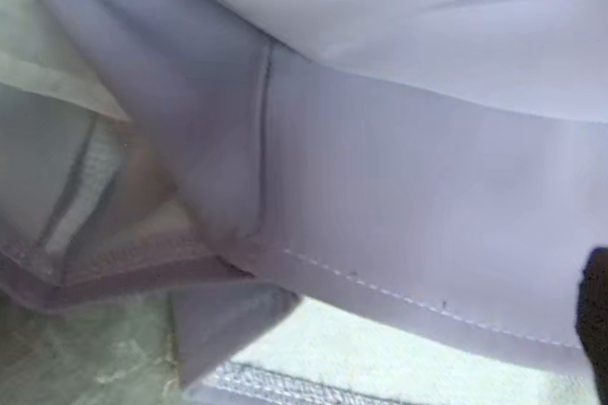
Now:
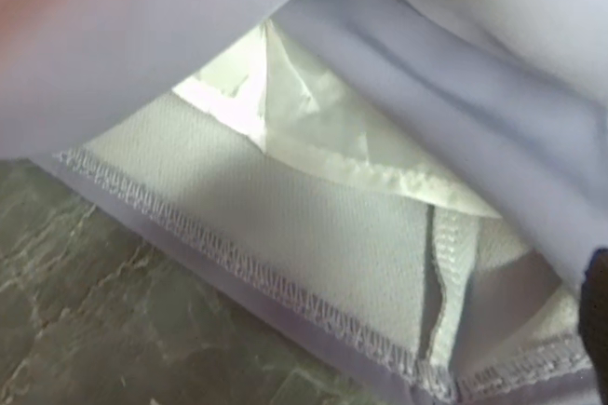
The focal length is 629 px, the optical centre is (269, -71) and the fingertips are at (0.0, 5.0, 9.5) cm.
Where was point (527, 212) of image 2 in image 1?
[164, 127]
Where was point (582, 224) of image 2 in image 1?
[206, 139]
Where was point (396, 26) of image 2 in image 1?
out of view
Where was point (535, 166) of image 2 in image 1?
[181, 87]
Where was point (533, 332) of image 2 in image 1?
[141, 228]
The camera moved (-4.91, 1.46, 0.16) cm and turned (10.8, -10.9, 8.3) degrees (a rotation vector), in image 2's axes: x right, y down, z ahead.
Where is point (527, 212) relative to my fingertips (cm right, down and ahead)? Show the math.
In image 1: (164, 127)
Lens distortion: small
Without the rotation = (164, 127) rotated by (-10.8, 10.9, -8.3) degrees = (322, 270)
Disparity in x = 322 - 527 = -205 px
Pixels from centre = 322 - 269 = 53 px
Depth = (focal length * move right - pixels from centre * move ahead) / disparity = (629 * (-4.91) - 53 * 0.16) / (-205) = (-3088.39 - 8.48) / (-205) = -3096.87 / (-205) = 15.1 cm
Right of the camera: about 6.2 cm
Down from the camera: about 6.4 cm
From the fingertips = (right, down, depth) - fingertips = (6.2, 6.4, 15.1) - (0.0, 5.0, 9.5) = (6.2, 1.4, 5.6) cm
Between the fingers? no
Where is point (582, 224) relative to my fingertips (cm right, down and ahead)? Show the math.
In image 1: (206, 139)
Lens distortion: small
Without the rotation = (206, 139) rotated by (-10.8, 10.9, -8.3) degrees = (369, 281)
Disparity in x = 369 - 582 = -213 px
Pixels from centre = 369 - 269 = 100 px
Depth = (focal length * move right - pixels from centre * move ahead) / disparity = (629 * (-4.91) - 100 * 0.16) / (-213) = (-3088.39 - 16) / (-213) = -3104.39 / (-213) = 14.6 cm
Right of the camera: about 7.3 cm
Down from the camera: about 6.4 cm
From the fingertips = (right, down, depth) - fingertips = (7.3, 6.4, 14.6) - (0.0, 5.0, 9.5) = (7.3, 1.4, 5.1) cm
Between the fingers? no
